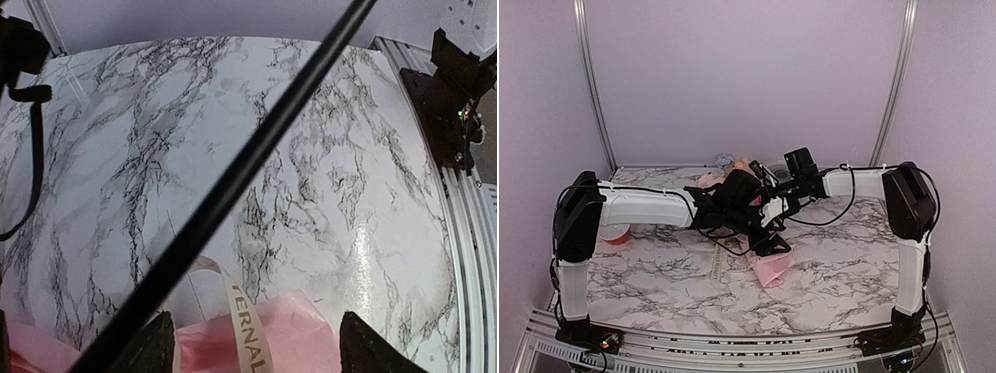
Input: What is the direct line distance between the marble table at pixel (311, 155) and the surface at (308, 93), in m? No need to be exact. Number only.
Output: 0.10
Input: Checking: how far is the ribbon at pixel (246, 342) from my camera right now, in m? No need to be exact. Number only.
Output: 0.12
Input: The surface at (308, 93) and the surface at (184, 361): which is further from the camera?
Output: surface at (308, 93)
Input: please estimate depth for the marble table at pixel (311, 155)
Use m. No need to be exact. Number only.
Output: 0.27
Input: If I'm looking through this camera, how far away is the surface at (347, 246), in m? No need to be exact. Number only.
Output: 0.22
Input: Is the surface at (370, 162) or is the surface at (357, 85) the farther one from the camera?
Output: surface at (357, 85)
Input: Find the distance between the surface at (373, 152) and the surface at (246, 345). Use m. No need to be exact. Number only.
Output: 0.24
